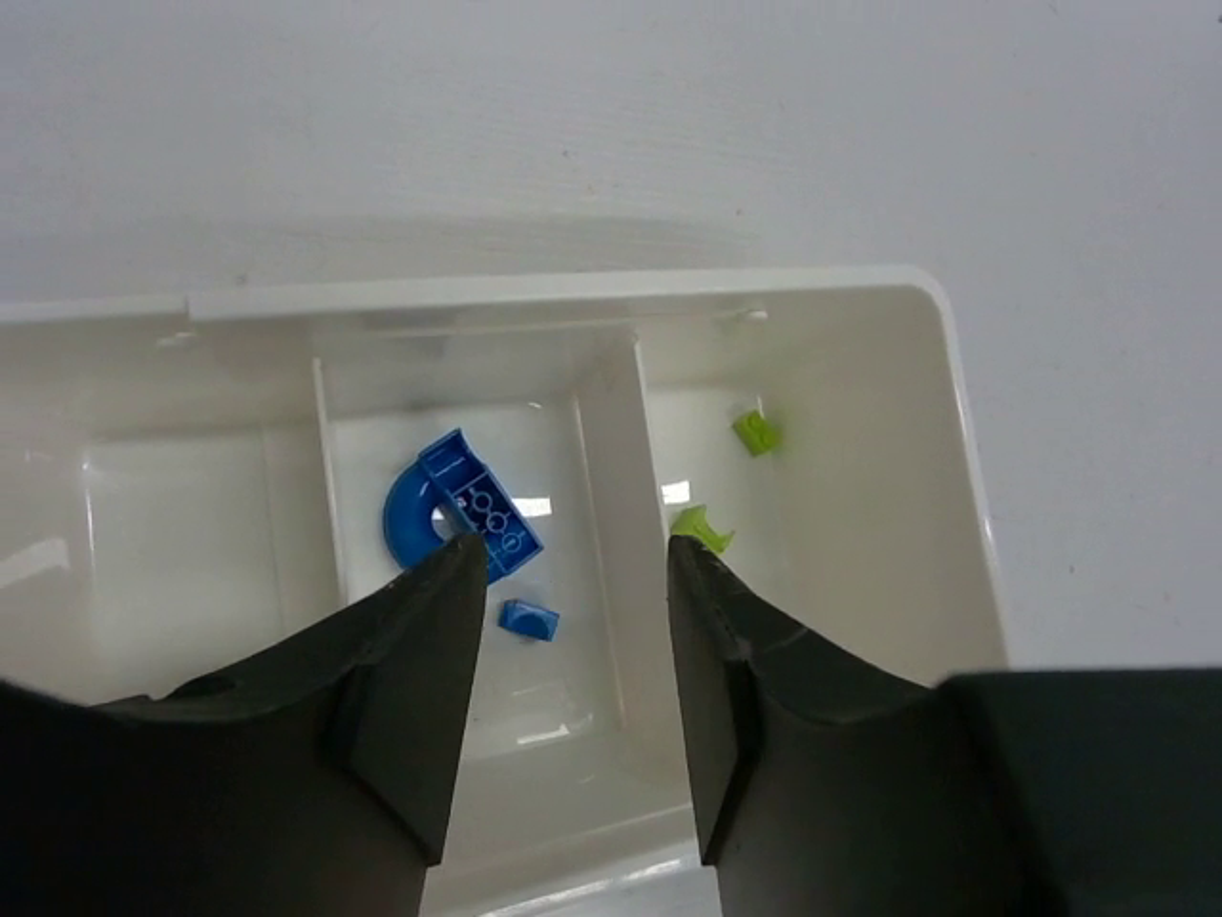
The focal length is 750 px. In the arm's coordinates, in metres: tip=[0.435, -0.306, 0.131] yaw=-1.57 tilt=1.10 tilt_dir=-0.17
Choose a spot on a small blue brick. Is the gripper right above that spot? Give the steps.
Small blue brick: at (524, 619)
Going straight down, the gripper lands at: (505, 571)
Offset right in the image ≈ 0.009 m
Offset up in the image ≈ -0.015 m
Image right, in the arm's axes = (cos(yaw), sin(yaw)) = (cos(-1.57), sin(-1.57)) = (0.001, -1.000)
Image up, in the arm's axes = (-sin(yaw), cos(yaw)) = (1.000, 0.001)
Move = offset right × image right + offset up × image up = 0.009 × (0.001, -1.000) + (-0.015) × (1.000, 0.001) = (-0.015, -0.009) m
Goal = tip + move = (0.435, -0.306) + (-0.015, -0.009) = (0.420, -0.315) m
Distance to move = √((-0.015)² + (-0.009)²) = 0.017 m
Lined up (within 0.02 m)? 0.017 < 0.02, so yes
